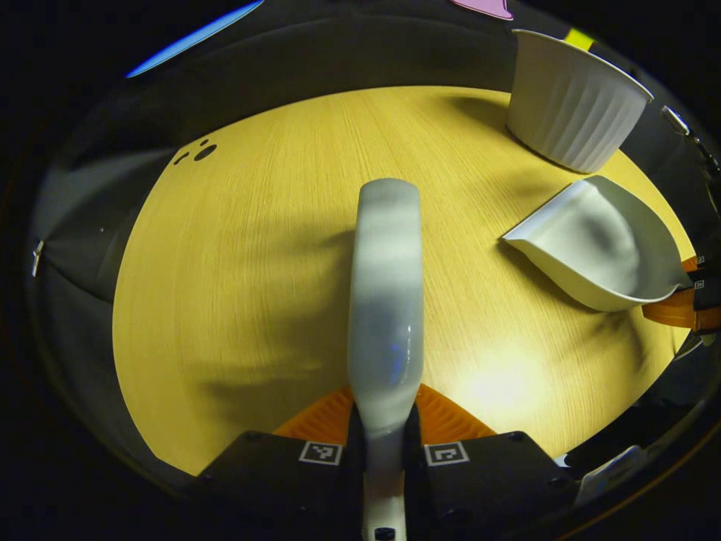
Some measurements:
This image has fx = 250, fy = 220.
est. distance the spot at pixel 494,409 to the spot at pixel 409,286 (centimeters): 12.6
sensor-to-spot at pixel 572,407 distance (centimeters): 11.0
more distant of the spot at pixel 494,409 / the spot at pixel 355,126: spot at pixel 355,126
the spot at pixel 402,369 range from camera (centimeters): 9.3
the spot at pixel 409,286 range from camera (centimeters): 10.7
